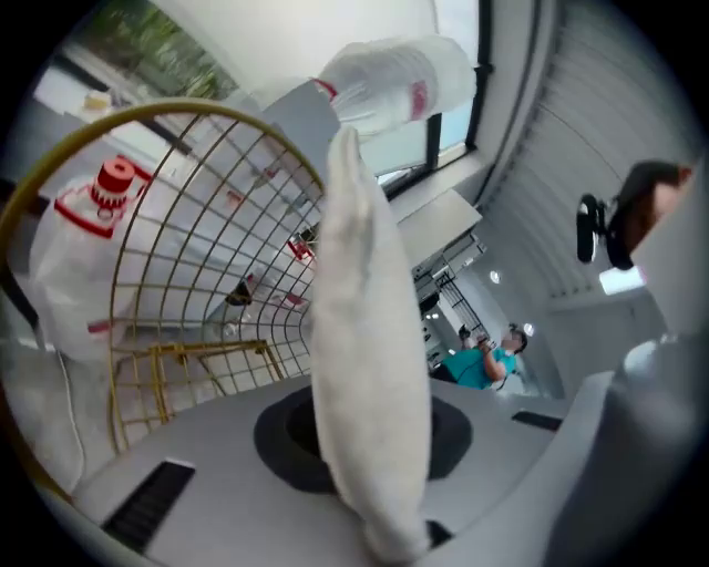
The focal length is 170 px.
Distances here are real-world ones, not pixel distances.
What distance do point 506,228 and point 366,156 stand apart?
2.347 meters

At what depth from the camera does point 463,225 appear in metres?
1.244

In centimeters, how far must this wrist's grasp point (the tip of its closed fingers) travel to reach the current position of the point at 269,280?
76.8

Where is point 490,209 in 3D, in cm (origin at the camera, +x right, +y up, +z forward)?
(205.6, 114.3, 203.9)

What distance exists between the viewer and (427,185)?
1.404 metres

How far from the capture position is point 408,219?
1.391 metres

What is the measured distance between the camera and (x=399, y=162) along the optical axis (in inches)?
49.32

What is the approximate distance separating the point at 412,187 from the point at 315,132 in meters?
1.490

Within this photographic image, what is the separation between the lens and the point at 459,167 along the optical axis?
1348 millimetres

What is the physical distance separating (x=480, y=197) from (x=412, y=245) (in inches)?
63.79

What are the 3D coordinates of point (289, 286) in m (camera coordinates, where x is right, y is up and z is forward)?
(-0.350, -0.011, 0.849)

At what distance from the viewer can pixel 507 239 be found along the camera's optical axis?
6.702ft

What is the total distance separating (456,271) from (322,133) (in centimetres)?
160.8

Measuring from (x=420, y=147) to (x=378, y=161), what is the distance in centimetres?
43.6

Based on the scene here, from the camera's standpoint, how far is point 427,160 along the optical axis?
4.243ft

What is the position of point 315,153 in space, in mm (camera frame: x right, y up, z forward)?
(-84, 269, 287)

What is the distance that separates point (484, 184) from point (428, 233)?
4.385 ft

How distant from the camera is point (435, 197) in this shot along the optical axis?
1356 mm

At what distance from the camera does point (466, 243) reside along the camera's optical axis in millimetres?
1460
